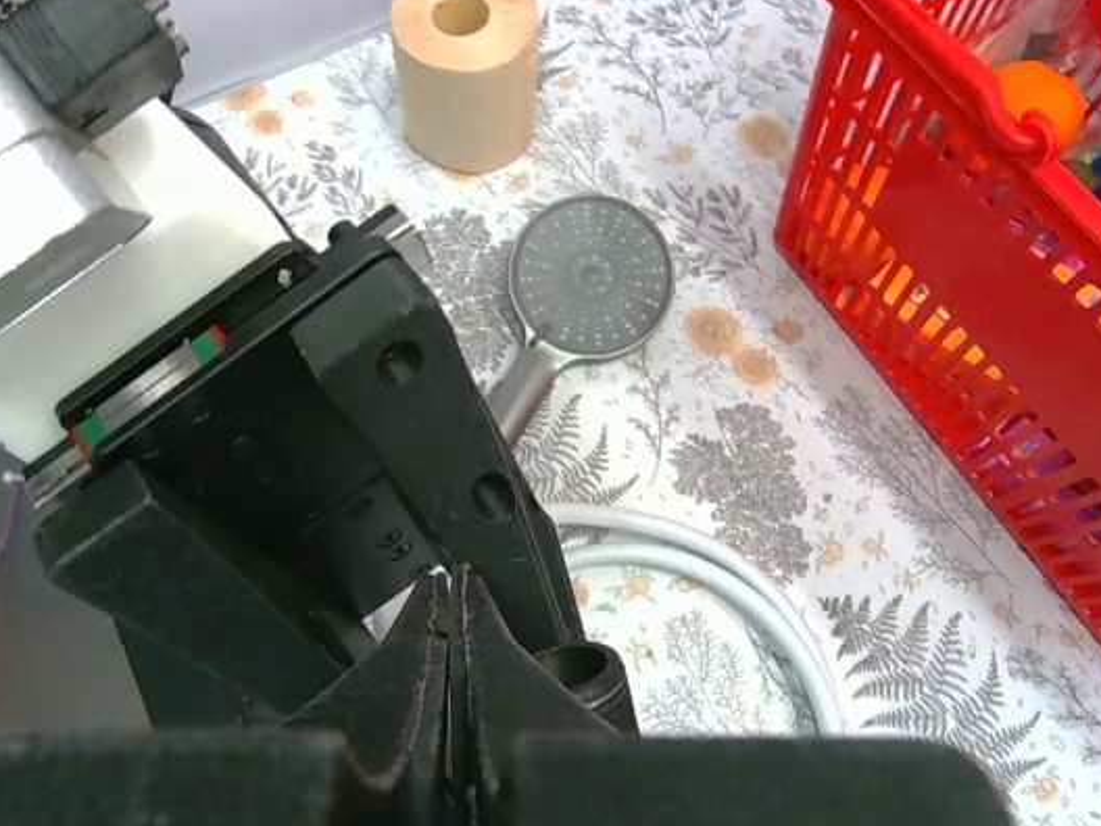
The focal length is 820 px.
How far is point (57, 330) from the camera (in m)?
0.126
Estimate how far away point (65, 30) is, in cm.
8.6
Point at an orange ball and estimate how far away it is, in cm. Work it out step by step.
Position in the image: (1031, 86)
Edge pixels: (1001, 67), (1082, 126)
Size in pixels = sqrt((1082 - 1001)**2 + (126 - 67)**2) = 100 px
Actual size ~ 6.4 cm
Distance = focal length * actual size / size in pixels = 820 * 6.4 / 100 = 52.5 cm
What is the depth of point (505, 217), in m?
0.638
